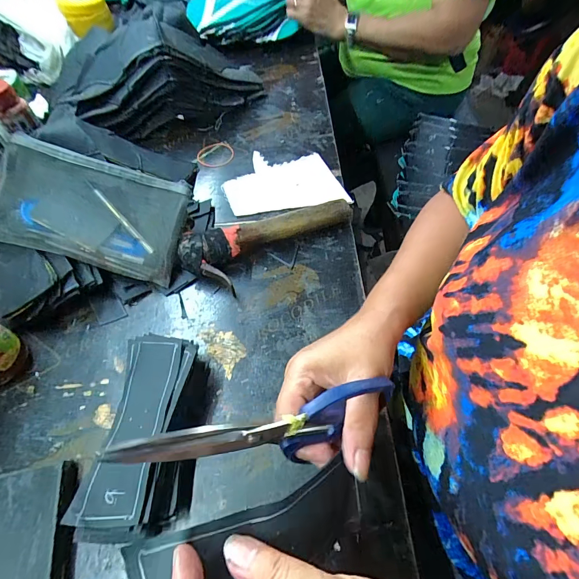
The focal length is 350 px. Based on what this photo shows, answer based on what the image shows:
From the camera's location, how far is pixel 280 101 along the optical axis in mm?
640

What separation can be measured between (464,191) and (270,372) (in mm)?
267

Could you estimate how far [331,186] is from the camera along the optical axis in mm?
526

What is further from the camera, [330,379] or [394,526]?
[394,526]

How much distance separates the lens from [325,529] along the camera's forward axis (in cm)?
23.0

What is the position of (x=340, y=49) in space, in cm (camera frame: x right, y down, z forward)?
(11.4, -53.3, 78.5)

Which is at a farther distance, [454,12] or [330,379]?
[454,12]

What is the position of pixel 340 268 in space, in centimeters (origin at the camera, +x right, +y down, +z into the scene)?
(6.3, -2.6, 43.3)

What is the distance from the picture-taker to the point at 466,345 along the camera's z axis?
24.0 cm

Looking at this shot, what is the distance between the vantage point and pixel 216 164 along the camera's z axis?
56.1cm

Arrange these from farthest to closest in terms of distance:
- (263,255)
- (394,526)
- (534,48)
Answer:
(534,48) → (263,255) → (394,526)

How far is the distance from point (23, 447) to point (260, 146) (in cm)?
49.4

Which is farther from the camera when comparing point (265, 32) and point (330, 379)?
point (265, 32)

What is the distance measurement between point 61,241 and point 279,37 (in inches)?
25.62

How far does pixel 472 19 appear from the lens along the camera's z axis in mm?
679

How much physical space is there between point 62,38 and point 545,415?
980 mm

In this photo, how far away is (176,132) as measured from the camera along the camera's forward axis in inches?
23.28

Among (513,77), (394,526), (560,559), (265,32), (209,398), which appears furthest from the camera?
(513,77)

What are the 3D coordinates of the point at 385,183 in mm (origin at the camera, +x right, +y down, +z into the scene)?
(291, -321, 1068)

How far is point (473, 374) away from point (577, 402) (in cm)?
6.2

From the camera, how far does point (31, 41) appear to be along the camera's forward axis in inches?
26.39

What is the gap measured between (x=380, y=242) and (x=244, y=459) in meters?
1.145

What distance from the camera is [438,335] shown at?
0.265m
